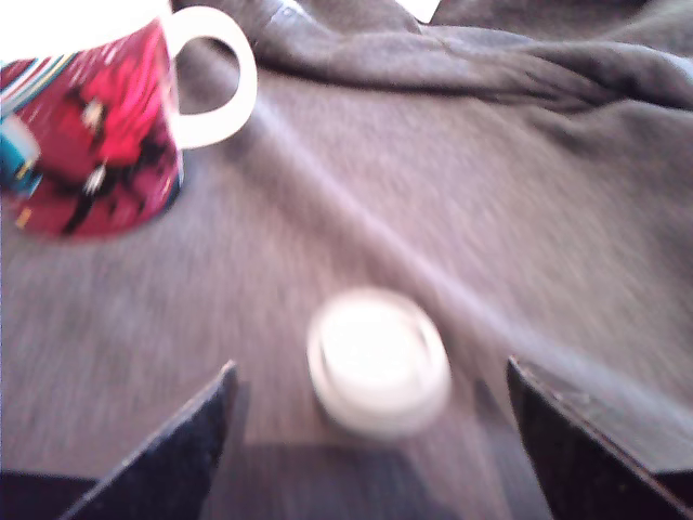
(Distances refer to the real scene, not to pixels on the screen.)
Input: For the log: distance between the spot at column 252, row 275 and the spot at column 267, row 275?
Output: ~5 mm
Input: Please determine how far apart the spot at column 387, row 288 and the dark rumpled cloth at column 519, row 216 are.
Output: ~81 mm
